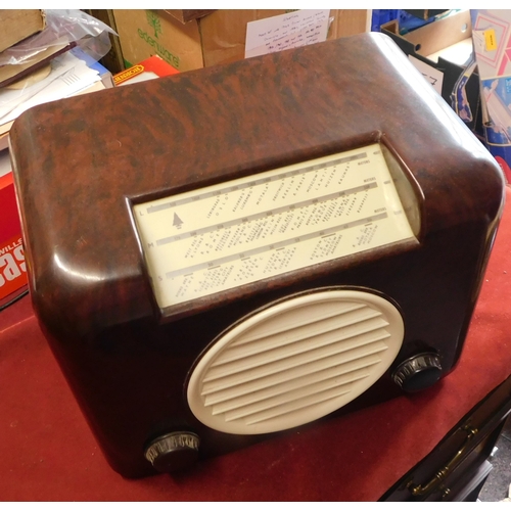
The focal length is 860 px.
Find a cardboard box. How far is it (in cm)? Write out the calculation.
Location: (207, 34)
Edge pixels: (120, 40), (369, 21)
Apparent size = sqrt((369 - 120)^2 + (40 - 21)^2) = 250 px
Actual size ≈ 27.0 cm
Distance from the camera = focal length * actual size / apparent size = 860 * 27.0 / 250 = 92.9 cm
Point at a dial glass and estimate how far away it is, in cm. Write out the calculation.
Location: (270, 225)
Edge pixels: (145, 256), (397, 192)
Apparent size = sqrt((397 - 145)^2 + (256 - 192)^2) = 260 px
Actual size ≈ 16.0 cm
Distance from the camera = focal length * actual size / apparent size = 860 * 16.0 / 260 = 52.9 cm
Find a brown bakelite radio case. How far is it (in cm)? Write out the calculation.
Location: (251, 246)
Edge pixels: (35, 308), (497, 173)
Apparent size = sqrt((497 - 35)^2 + (308 - 173)^2) = 481 px
Actual size ≈ 30.6 cm
Distance from the camera = focal length * actual size / apparent size = 860 * 30.6 / 481 = 54.7 cm
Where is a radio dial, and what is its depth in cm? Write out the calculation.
Location: (173, 451)
Edge pixels: (147, 459), (198, 444)
Apparent size = sqrt((198 - 147)^2 + (459 - 444)^2) = 53 px
Actual size ≈ 3.7 cm
Distance from the camera = focal length * actual size / apparent size = 860 * 3.7 / 53 = 60.0 cm
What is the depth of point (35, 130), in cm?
55.5
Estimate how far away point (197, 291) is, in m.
0.515
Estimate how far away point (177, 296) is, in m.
0.514
